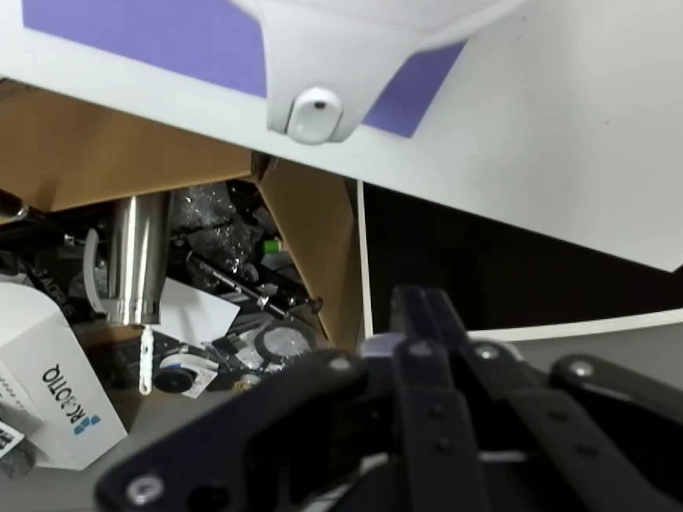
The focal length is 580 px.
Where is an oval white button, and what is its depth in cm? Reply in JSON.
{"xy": [315, 120], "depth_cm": 20.1}
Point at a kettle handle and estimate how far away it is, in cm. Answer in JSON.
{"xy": [334, 64], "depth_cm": 17.8}
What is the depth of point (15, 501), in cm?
116.8
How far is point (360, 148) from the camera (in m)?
0.421
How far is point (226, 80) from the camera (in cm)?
38.0
